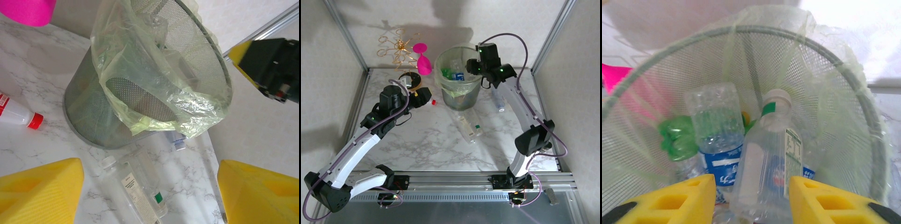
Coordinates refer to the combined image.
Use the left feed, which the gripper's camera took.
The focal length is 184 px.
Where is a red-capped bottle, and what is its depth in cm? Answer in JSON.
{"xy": [16, 114], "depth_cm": 31.7}
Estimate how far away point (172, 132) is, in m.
0.632
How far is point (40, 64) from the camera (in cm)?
42.0
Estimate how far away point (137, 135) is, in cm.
35.8
